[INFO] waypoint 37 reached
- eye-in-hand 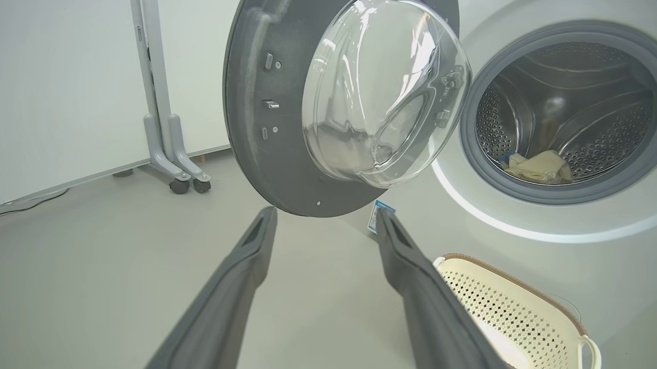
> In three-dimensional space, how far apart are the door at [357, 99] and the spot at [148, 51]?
0.791 meters
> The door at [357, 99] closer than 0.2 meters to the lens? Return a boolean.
false
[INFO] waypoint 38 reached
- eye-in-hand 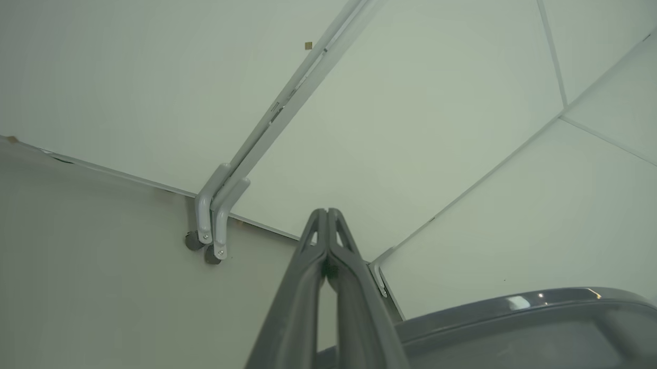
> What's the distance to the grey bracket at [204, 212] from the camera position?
0.778 meters
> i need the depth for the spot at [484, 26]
0.670 meters
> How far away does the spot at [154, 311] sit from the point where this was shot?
0.572 meters
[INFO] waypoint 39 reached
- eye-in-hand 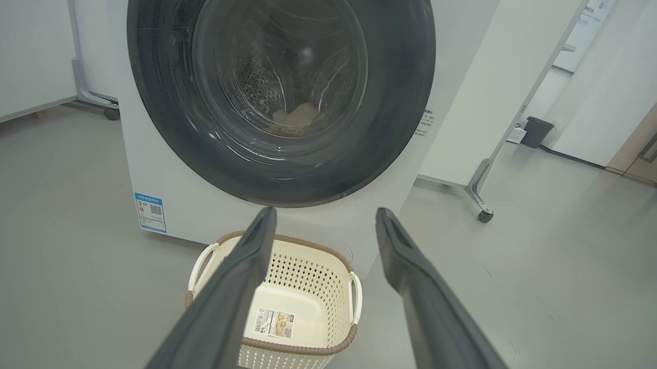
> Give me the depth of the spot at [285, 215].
0.561 meters
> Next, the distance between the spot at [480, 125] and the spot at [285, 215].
0.941 meters
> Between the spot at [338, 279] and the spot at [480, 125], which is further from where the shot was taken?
the spot at [480, 125]
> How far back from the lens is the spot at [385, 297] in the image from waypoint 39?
0.659 meters
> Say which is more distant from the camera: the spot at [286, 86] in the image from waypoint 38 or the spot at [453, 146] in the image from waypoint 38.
the spot at [453, 146] in the image from waypoint 38
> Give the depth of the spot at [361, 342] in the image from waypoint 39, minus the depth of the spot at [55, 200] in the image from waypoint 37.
-0.200 meters
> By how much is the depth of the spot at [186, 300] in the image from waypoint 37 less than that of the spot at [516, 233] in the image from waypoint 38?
0.339 meters
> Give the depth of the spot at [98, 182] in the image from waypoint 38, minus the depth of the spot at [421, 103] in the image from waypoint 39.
0.300 meters
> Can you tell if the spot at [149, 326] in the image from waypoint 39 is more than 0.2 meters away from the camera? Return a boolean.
true
